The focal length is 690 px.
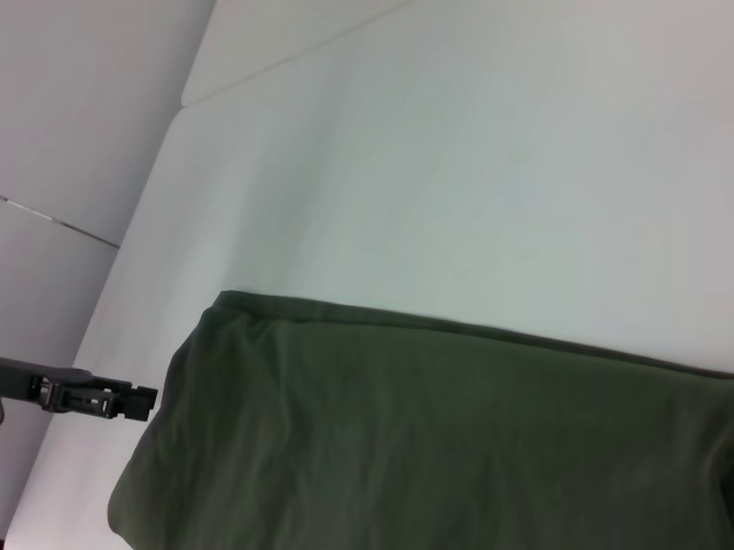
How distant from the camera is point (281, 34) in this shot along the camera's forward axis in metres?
0.778

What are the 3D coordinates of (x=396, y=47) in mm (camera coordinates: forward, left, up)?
(574, -18, 189)

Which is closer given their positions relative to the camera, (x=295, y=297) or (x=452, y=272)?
(x=452, y=272)

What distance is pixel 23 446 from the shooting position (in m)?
0.914

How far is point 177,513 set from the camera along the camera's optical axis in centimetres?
51.3

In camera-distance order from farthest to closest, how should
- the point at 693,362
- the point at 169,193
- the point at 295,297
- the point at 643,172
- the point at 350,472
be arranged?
the point at 169,193 → the point at 295,297 → the point at 350,472 → the point at 643,172 → the point at 693,362

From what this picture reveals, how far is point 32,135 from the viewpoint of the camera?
927 millimetres

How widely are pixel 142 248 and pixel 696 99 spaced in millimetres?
698

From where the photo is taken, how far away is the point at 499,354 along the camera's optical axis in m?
0.360

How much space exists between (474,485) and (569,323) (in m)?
0.091

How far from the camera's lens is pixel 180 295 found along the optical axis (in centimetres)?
72.1

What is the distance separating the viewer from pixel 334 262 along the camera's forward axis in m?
0.522

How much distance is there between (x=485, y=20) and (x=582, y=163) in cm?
17.2

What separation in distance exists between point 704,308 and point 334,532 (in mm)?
235

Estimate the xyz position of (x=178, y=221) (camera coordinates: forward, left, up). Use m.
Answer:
(0.811, 0.228, 0.065)

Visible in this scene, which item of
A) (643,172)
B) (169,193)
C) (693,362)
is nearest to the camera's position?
(693,362)

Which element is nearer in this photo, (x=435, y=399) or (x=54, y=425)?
(x=435, y=399)

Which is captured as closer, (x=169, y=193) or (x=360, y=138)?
(x=360, y=138)

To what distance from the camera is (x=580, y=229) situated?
358 mm

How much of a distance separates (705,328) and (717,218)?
0.166ft

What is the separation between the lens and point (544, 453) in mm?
319

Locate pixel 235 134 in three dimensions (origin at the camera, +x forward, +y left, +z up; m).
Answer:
(0.773, 0.153, 0.159)

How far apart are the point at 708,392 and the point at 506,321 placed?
11.5cm
